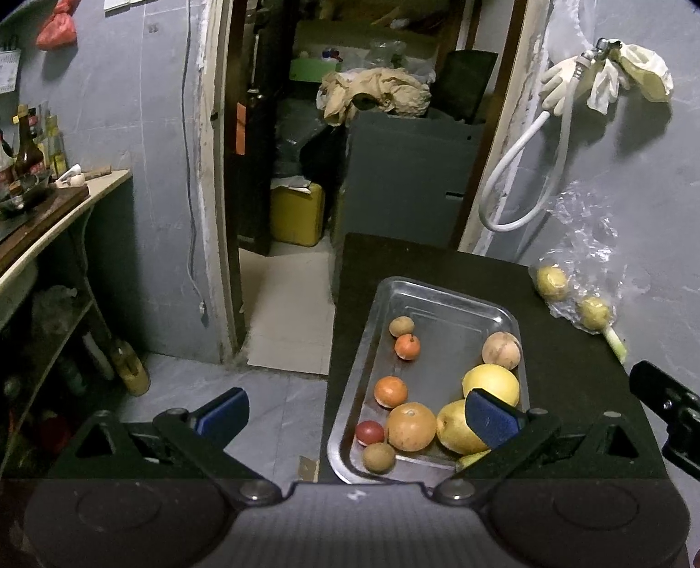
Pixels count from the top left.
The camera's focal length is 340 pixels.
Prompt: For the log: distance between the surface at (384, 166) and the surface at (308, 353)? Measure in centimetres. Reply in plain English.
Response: Roughly 75.7 centimeters in a straight line.

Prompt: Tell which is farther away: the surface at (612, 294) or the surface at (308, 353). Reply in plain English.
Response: The surface at (308, 353) lies farther out.

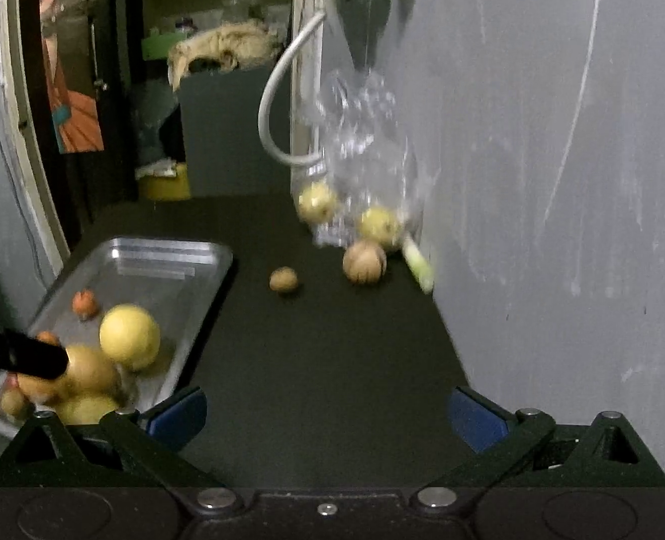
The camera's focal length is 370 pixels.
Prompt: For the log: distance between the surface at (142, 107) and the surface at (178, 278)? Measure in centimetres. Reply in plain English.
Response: Roughly 157.3 centimeters in a straight line.

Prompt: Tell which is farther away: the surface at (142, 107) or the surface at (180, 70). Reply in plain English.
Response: The surface at (142, 107) lies farther out.

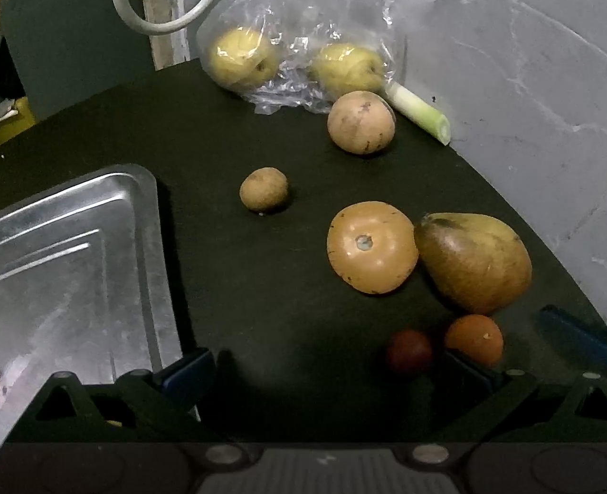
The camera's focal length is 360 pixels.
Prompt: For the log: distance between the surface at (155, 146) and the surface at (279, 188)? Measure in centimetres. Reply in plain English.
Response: Roughly 12.2 centimeters in a straight line.

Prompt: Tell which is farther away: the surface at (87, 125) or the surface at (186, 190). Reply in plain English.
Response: The surface at (87, 125) lies farther out.

